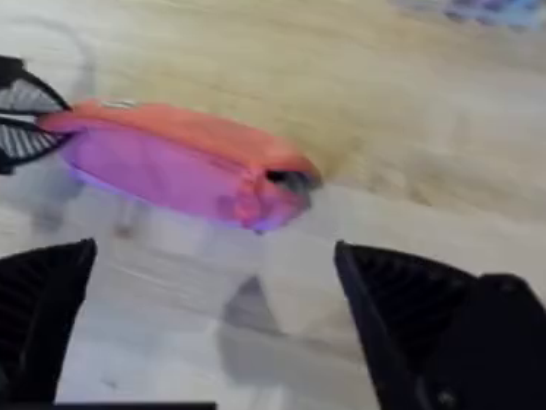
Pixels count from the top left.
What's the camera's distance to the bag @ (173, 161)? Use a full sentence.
The distance between the camera and the bag @ (173, 161) comes out to 389 millimetres.
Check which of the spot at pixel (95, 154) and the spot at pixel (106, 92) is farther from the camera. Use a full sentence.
For the spot at pixel (95, 154) versus the spot at pixel (106, 92), the deeper object is the spot at pixel (106, 92).
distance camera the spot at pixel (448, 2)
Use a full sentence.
As far as I can tell, the spot at pixel (448, 2) is 476 millimetres from the camera.
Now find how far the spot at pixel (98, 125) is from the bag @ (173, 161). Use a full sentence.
The spot at pixel (98, 125) lies at a distance from the bag @ (173, 161) of about 65 millimetres.
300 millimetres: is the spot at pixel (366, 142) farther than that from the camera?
Yes
